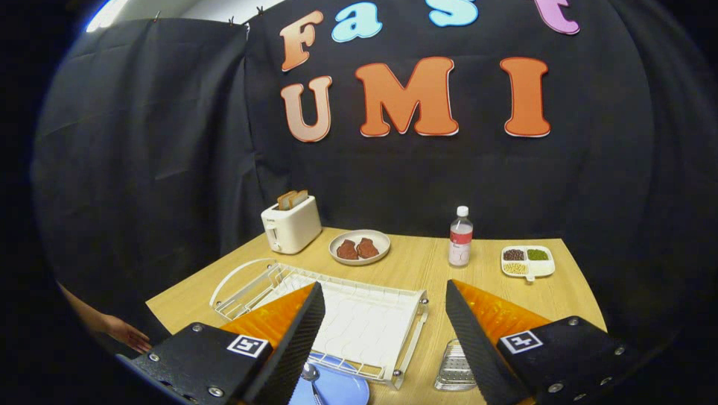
Q: is point (488, 352) more distant from the lens than point (538, 249)
Return JSON.
A: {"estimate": false}
Q: So how far away from us is point (348, 100) in this picture? Answer in inches. Return JSON.
A: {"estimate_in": 31}
Q: The tabletop at pixel (420, 266) — depth? Answer in inches. Return JSON.
A: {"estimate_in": 24}
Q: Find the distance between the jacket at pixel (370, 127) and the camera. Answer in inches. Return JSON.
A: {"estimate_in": null}
Q: Do you have the rack in sight? Return JSON.
A: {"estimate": true}
